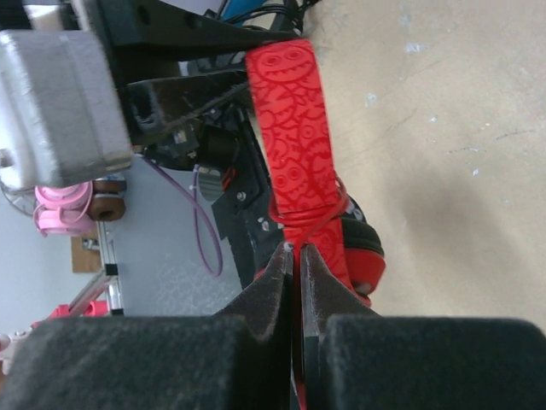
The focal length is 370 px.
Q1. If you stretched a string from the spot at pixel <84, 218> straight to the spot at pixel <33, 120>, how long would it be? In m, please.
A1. 0.805 m

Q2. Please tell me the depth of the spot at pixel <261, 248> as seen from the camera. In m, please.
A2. 0.525 m

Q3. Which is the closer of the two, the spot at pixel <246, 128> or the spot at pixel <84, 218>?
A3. the spot at pixel <246, 128>

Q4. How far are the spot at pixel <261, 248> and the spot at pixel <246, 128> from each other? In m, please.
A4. 0.194 m

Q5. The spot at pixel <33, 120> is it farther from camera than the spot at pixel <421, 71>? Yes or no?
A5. no

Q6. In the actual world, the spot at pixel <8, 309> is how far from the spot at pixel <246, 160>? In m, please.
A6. 2.402 m

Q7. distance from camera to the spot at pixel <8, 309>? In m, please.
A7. 2.288 m

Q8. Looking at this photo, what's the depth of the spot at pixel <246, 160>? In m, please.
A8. 0.567 m

